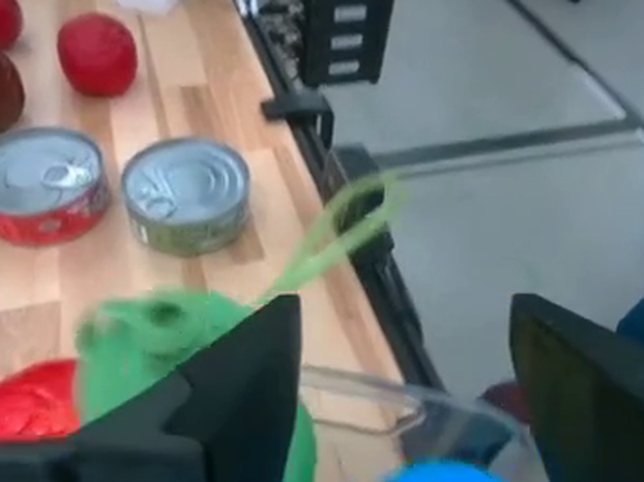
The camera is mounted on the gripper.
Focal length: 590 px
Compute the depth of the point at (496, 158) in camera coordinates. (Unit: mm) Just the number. 1842
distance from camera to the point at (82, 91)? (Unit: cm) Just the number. 50.8
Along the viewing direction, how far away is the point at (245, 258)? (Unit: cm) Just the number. 41.0
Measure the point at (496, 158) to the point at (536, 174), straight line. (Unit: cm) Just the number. 13.5
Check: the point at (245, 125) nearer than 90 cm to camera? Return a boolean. true
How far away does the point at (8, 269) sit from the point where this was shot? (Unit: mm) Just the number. 390
